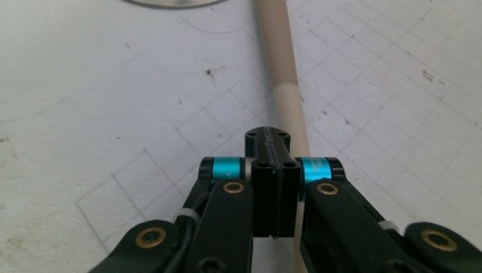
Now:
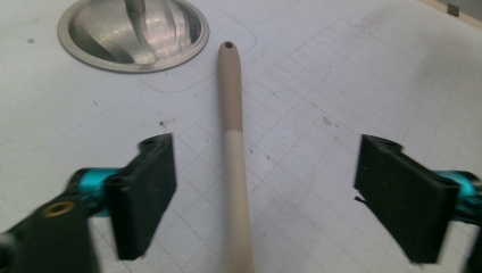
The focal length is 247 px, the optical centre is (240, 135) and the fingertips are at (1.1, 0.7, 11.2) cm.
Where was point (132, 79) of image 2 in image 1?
[171, 15]
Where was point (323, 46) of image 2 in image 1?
out of view
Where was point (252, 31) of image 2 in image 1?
out of view
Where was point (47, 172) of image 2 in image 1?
[74, 128]
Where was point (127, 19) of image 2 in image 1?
out of view
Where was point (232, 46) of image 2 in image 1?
out of view
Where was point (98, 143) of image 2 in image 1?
[132, 95]
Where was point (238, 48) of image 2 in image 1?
out of view
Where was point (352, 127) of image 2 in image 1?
[465, 85]
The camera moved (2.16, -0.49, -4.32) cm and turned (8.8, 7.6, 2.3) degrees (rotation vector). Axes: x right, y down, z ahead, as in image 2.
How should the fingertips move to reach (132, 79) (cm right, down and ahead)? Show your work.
Same point in image 1: (171, 15)
Lens distortion: small
Without the rotation = (171, 15) rotated by (-8.8, -7.6, -2.3) degrees = (135, 58)
Disparity in y = 58 - 79 = -21 px
Pixels from centre = 58 - 135 = -77 px
Depth = (focal length * move down - pixels from centre * move ahead) / disparity = (247 * (-0.49) - (-77) * (-4.32)) / (-21) = (-121.03 - 332.64) / (-21) = -453.67 / (-21) = 21.6 cm
Right of the camera = (x - centre x) * depth / focal length = (132 - 240) * 21.6 / 247 = -9.4 cm
Down from the camera = (y - centre y) * depth / focal length = (79 - 135) * 21.6 / 247 = -4.9 cm
From the fingertips = (right, down, depth) - fingertips = (-9.4, -4.9, 21.6) - (1.1, 0.7, 11.2) = (-10.5, -5.6, 10.4) cm
Would the fingertips close on that exact spot? no
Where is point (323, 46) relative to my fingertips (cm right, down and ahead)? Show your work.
Same point in image 1: out of view, so can't triangulate
Estimated depth: about 29.7 cm
Right of the camera: about 10.1 cm
Down from the camera: about -10.8 cm
From the fingertips = (right, down, depth) - fingertips = (10.1, -10.8, 29.7) - (1.1, 0.7, 11.2) = (9.0, -11.5, 18.5) cm
Would the fingertips close on that exact spot? no
